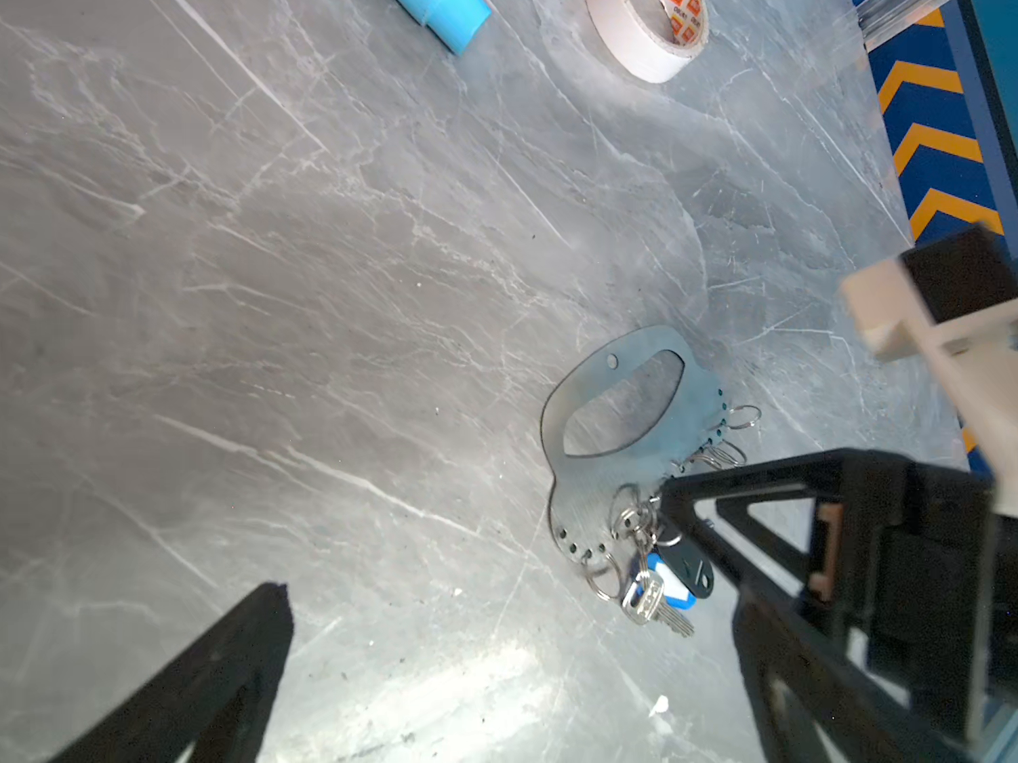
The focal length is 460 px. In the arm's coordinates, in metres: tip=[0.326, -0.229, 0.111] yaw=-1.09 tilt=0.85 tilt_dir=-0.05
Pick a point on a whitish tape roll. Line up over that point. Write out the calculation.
Whitish tape roll: pixel (648, 55)
Going straight down, the gripper lands at: (380, 546)
Offset right in the picture ≈ 0.150 m
Offset up in the picture ≈ 0.267 m
Picture right, in the arm's axes = (cos(yaw), sin(yaw)) = (cos(-1.09), sin(-1.09)) = (0.462, -0.887)
Picture up, in the arm's axes = (-sin(yaw), cos(yaw)) = (0.887, 0.462)
Move = offset right × picture right + offset up × picture up = 0.150 × (0.462, -0.887) + 0.267 × (0.887, 0.462) = (0.306, -0.010) m
Goal = tip + move = (0.326, -0.229) + (0.306, -0.010) = (0.632, -0.239) m
Distance to move = √(0.306² + (-0.010)²) = 0.306 m
Lined up to begin with (within 0.02 m)? 0.306 ≥ 0.02, so no
